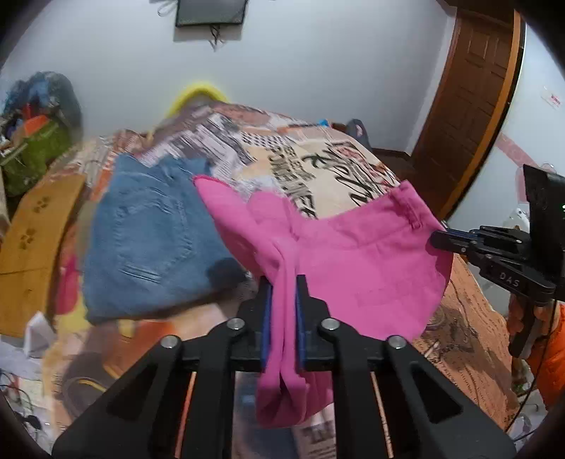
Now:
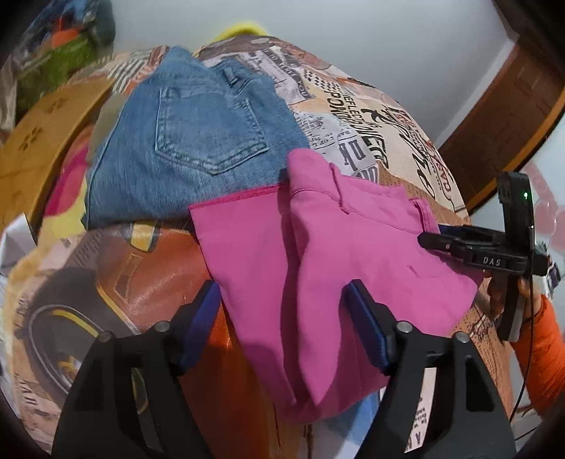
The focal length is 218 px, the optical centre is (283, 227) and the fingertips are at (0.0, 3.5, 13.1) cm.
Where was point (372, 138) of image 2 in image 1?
[299, 199]
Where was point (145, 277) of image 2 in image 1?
[132, 356]
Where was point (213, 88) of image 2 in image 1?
[151, 199]
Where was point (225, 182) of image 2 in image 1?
[168, 287]
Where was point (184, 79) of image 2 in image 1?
[129, 195]
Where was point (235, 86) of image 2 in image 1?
[172, 186]
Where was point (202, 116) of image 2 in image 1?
[144, 232]
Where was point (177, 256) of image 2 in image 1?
[150, 339]
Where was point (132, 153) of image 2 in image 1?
[104, 272]
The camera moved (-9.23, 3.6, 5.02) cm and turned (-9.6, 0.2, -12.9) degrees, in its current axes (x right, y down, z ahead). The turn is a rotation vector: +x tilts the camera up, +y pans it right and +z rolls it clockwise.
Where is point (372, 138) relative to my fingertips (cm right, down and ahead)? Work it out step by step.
Same point in image 1: (299, 199)
Lens distortion: too large to triangulate
Estimated depth ~ 28.0 cm
Right of the camera ~ 13.0 cm
Down from the camera ~ -13.1 cm
From the fingertips = (right, down, depth) - fingertips = (13.0, -13.1, 28.0) - (0.0, 3.5, 13.1) = (13.0, -16.6, 14.9) cm
Between the fingers? no
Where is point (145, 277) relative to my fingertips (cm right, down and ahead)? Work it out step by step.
Same point in image 1: (132, 356)
Lens distortion: too large to triangulate
Estimated depth ~ 12.9 cm
Right of the camera ~ -9.9 cm
Down from the camera ~ 3.6 cm
From the fingertips = (right, down, depth) - fingertips = (-9.9, 3.6, 12.9) - (0.0, 3.5, 13.1) = (-9.9, 0.1, -0.2) cm
Between the fingers? no
